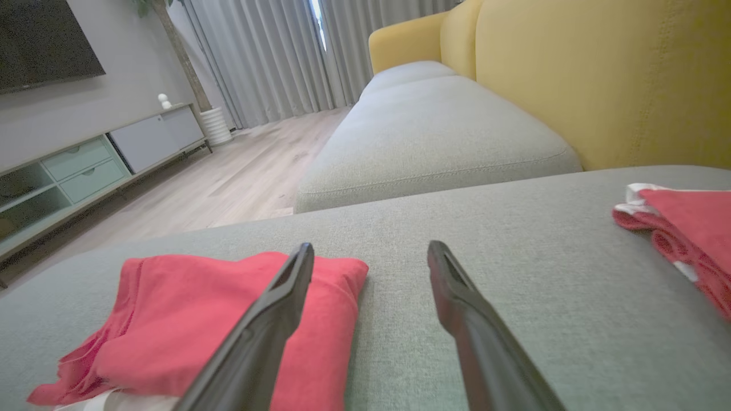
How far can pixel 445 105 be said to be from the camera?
30.21 inches

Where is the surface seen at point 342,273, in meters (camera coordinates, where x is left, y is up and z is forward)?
(0.017, -0.033, 0.205)

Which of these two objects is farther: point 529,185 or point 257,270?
point 529,185

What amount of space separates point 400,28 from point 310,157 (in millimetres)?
1389

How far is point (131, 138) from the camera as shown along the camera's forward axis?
1978 mm

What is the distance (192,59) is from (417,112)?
3482mm

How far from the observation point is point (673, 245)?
178 mm

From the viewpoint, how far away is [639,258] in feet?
0.647

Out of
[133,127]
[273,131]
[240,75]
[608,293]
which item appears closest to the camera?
[608,293]

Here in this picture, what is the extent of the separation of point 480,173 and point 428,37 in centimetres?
229.5

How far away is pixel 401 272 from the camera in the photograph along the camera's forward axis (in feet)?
0.767

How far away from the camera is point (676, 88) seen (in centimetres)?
35.2

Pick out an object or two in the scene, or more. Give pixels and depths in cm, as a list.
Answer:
- low cabinet (114, 154): 186.8 cm

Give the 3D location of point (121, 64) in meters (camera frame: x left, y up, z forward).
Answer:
(2.085, 1.398, 2.297)

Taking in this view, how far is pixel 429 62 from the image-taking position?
2.036 metres

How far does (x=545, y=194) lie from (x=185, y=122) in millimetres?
3003

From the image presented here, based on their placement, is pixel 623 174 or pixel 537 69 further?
pixel 537 69

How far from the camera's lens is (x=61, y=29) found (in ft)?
5.868
